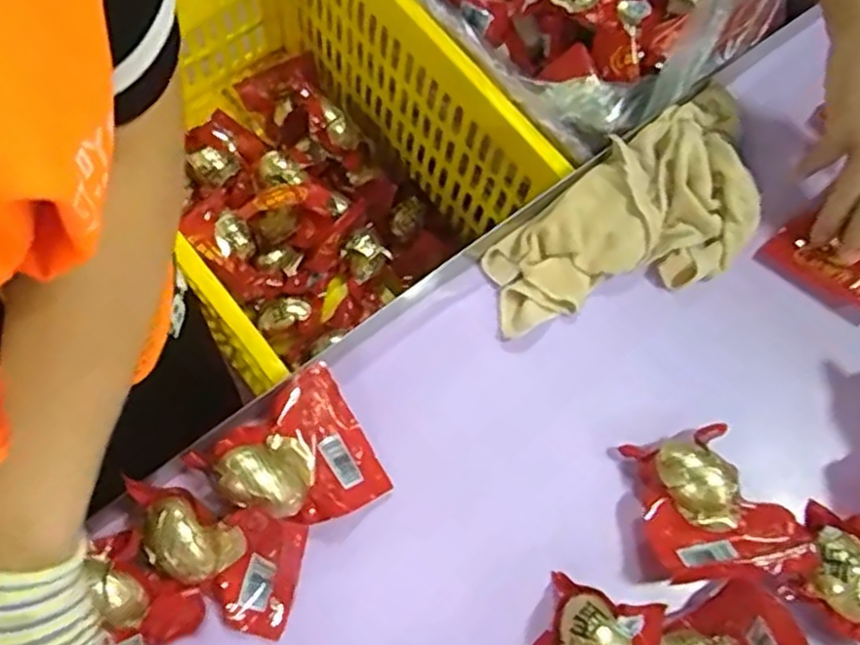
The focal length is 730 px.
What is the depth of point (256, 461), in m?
0.45
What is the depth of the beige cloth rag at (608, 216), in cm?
53.5
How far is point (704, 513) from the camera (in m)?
0.46
